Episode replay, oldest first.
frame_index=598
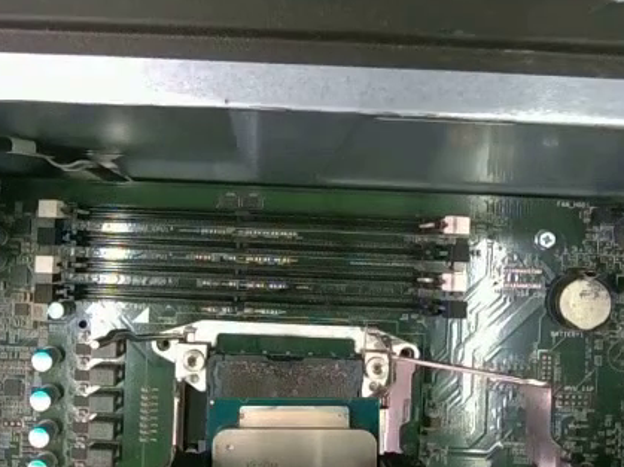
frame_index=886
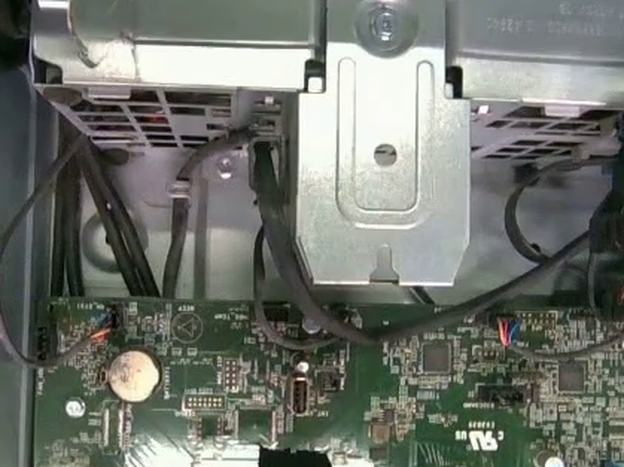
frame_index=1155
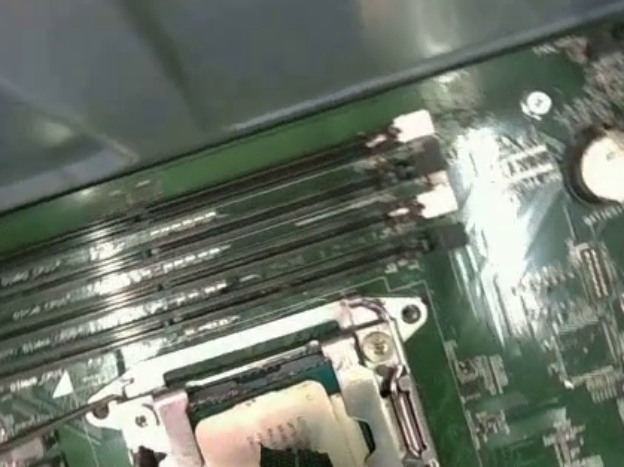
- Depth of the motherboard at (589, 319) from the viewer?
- ~17.9 cm.
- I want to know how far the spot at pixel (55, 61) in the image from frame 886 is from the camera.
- ~15.7 cm.
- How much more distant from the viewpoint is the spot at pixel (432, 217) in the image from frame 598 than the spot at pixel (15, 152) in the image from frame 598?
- ~5.1 cm.
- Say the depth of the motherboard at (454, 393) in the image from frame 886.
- ~24.9 cm.
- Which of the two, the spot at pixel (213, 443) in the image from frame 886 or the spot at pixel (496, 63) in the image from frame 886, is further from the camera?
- The spot at pixel (213, 443) in the image from frame 886.
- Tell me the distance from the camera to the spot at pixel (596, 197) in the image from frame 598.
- ~23.8 cm.
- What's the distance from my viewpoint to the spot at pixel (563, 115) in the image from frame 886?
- ~18.3 cm.
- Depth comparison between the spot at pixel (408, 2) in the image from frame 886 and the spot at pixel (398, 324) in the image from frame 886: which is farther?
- The spot at pixel (398, 324) in the image from frame 886.
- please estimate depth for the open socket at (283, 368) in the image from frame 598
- ~22.4 cm.
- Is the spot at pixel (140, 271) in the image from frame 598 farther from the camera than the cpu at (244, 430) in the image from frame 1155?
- Yes.
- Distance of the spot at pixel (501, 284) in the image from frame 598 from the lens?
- ~23.7 cm.
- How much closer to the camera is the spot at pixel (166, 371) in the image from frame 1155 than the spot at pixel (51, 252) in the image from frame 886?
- 7.6 cm.
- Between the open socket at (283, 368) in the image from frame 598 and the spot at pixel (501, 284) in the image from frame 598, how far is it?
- ~9.1 cm.
